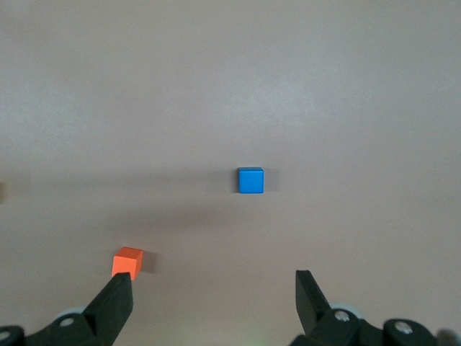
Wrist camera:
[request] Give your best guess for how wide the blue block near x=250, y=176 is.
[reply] ~1.9 inches
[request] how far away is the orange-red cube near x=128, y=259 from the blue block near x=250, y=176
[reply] ~12.5 inches
